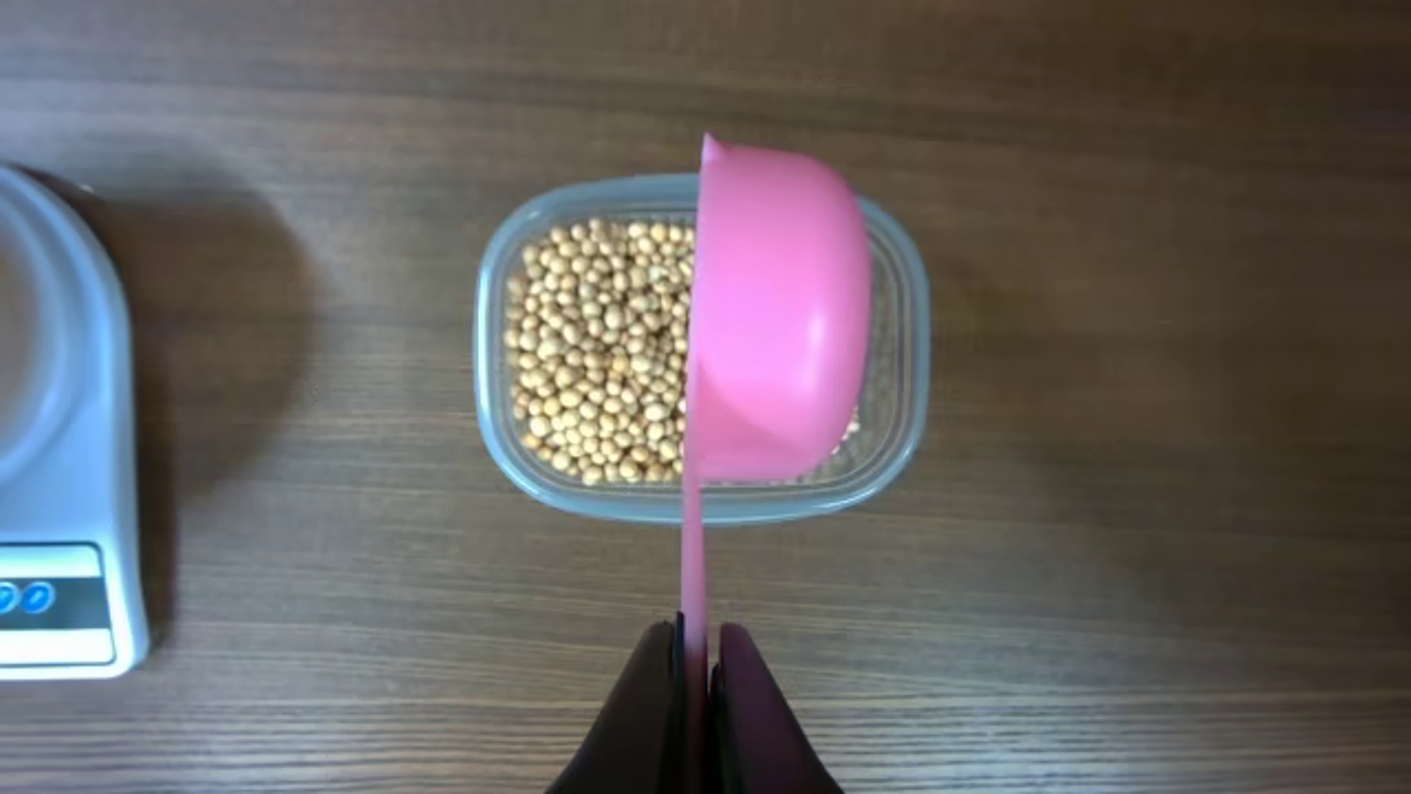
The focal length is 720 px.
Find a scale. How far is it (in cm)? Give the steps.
Pixel: (71, 587)
Endpoints: (73, 212), (73, 678)
Size in the image = 678 − 212 = 466 px
Real size ≈ 19.5 cm
Distance = focal length × real size / size in the image = 720 × 19.5 / 466 = 30.1 cm
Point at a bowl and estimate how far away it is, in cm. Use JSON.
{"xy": [653, 197], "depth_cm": 24.9}
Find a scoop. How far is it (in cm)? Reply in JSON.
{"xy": [781, 290], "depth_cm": 10.4}
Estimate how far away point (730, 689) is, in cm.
7.3
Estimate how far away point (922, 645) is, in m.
0.333
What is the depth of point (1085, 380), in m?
0.332
